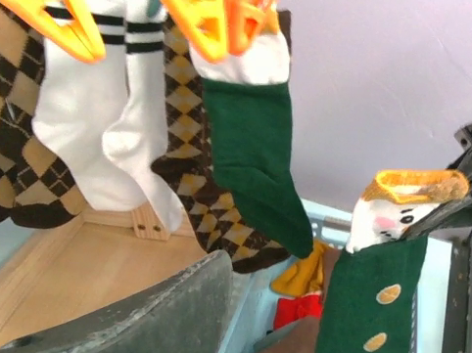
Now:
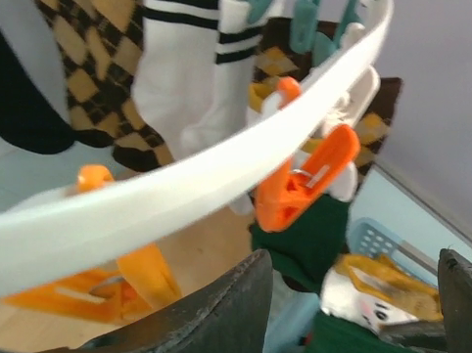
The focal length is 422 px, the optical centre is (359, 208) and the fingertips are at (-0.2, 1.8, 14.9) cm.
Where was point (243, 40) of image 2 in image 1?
[149, 33]
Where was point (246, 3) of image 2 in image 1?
out of view
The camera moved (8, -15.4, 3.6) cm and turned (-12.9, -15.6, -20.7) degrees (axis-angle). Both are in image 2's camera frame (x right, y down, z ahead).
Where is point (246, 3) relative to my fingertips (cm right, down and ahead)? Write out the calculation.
Match in image 1: out of view, so can't triangulate
Estimated depth ≈ 29.9 cm
Right of the camera ≈ -8.1 cm
Down from the camera ≈ -14.7 cm
From the fingertips = (right, down, depth) − fingertips = (-8.1, -14.7, 29.9) − (-0.2, 1.8, 14.9) = (-7.9, -16.5, 15.0) cm
Is that point where the fingertips would close? no
